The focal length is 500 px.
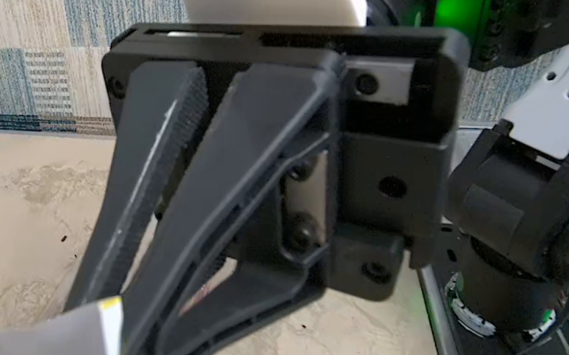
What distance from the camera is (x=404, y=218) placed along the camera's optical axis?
160mm

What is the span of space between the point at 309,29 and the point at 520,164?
28.2cm

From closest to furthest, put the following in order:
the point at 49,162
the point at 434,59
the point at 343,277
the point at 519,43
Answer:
the point at 434,59, the point at 343,277, the point at 519,43, the point at 49,162

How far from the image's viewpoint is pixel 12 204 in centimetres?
53.6

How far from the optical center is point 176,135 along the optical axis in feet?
0.421

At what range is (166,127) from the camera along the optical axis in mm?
125

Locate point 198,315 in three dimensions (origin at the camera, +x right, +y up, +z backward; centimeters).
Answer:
(-2.1, -3.1, -11.9)

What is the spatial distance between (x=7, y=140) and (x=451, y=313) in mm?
581

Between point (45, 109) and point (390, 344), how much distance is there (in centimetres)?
58.4

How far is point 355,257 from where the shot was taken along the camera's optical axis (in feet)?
0.522

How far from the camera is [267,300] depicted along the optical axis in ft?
0.437

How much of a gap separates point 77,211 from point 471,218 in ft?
1.260

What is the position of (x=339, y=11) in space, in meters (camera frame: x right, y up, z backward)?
(0.013, 0.042, -0.144)

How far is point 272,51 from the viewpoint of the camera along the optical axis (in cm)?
13.4

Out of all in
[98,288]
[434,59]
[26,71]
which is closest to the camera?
[98,288]

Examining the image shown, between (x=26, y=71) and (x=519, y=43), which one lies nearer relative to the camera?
(x=519, y=43)

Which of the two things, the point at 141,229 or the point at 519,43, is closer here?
the point at 141,229

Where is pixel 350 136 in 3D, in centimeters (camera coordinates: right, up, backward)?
(1.6, 1.1, -14.9)

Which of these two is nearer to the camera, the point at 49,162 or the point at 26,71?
the point at 49,162

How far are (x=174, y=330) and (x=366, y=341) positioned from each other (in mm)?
356

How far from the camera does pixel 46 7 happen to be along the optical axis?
0.638 m

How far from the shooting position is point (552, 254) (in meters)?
0.373
